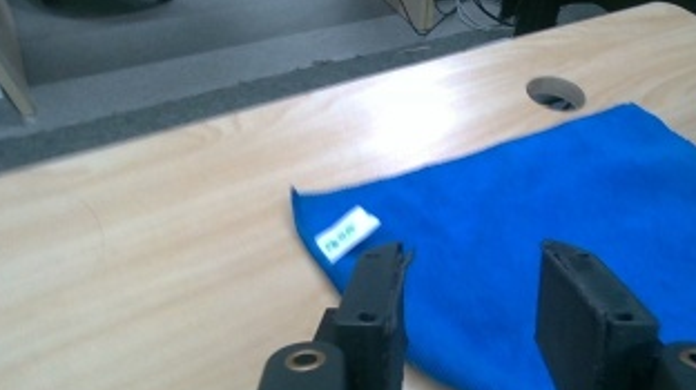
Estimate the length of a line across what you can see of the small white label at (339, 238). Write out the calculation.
Real span ≈ 3.7 cm
Opposite edges: (321, 252), (370, 214)
Apparent span = √((370 - 321)² + (252 - 214)²) = 62 px
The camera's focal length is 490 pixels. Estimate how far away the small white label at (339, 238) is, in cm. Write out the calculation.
Distance from the camera = focal length · real span / apparent span = 490 · 3.7 / 62 = 29.2 cm
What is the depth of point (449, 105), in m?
0.370
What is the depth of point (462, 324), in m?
0.249
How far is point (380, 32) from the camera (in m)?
1.567
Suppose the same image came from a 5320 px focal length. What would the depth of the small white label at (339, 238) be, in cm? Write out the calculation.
Distance from the camera = focal length · real span / apparent span = 5320 · 3.7 / 62 = 317.5 cm
